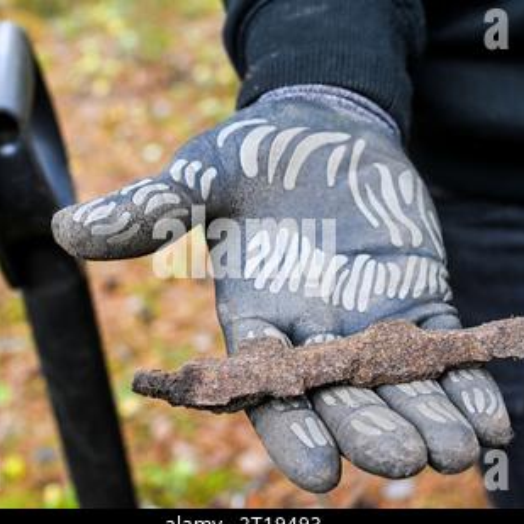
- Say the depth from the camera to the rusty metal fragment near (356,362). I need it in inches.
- About 21.6 in.
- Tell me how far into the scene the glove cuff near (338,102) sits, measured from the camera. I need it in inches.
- About 24.1 in from the camera.
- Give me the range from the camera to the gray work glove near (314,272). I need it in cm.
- It's roughly 57.8 cm from the lens.
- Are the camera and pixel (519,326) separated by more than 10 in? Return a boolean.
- true
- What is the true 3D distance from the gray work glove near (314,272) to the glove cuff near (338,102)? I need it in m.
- Somewhere around 0.083 m.
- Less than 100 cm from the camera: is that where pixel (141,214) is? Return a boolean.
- true
